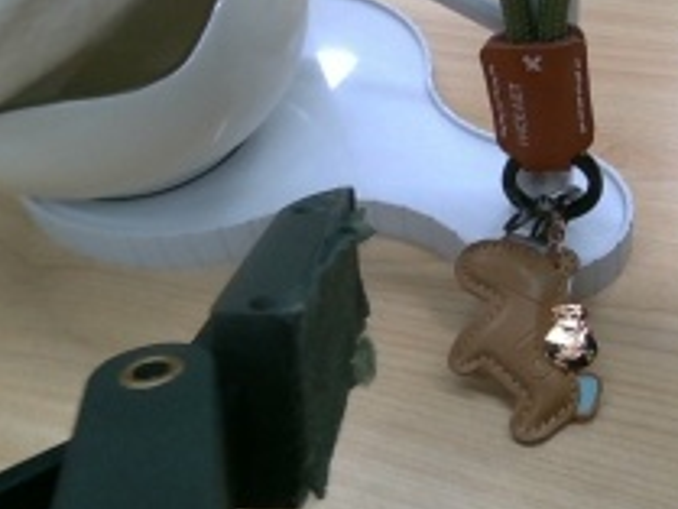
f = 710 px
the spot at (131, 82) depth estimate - 200 mm
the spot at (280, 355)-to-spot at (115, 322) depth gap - 164 mm
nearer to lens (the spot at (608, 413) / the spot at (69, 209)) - The spot at (608, 413)
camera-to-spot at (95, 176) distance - 222 mm
